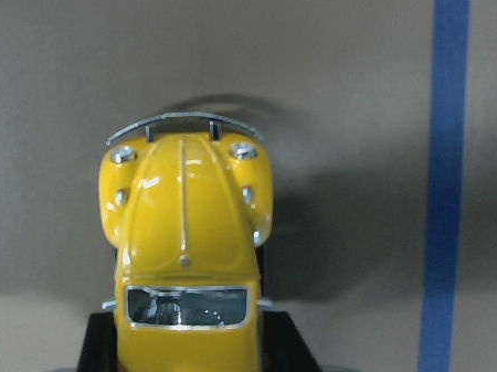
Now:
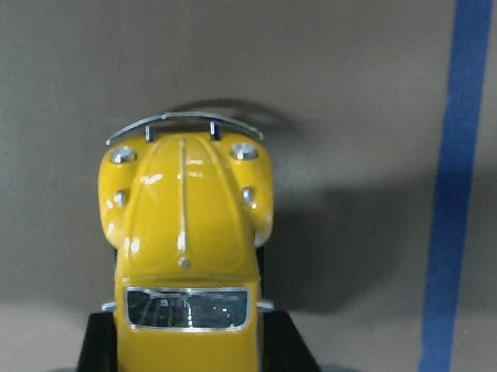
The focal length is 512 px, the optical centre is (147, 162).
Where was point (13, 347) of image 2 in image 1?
out of view
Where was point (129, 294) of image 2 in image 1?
moved
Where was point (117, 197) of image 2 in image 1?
moved
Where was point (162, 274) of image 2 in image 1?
moved
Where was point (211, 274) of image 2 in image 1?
moved
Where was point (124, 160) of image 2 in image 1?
moved
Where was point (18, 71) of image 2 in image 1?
[35, 274]
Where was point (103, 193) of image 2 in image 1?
moved
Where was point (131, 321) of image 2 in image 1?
moved
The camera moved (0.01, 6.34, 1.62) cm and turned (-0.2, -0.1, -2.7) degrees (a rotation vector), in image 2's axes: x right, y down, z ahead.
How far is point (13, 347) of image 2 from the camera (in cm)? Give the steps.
Match in image 1: out of view, so can't triangulate
Depth by eye ~ 17.7 cm
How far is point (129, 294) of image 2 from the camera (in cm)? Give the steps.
Match in image 1: it moved, so can't triangulate
Depth by eye ~ 12.8 cm
